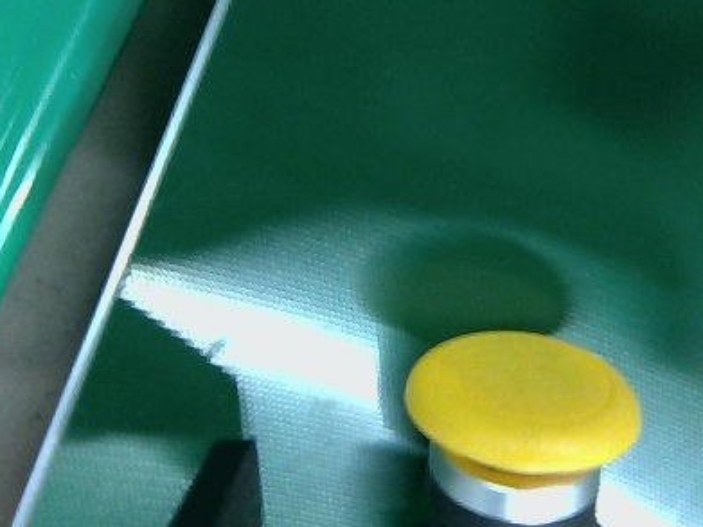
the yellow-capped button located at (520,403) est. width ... 1.0 in.
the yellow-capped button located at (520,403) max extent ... 1.6 in.
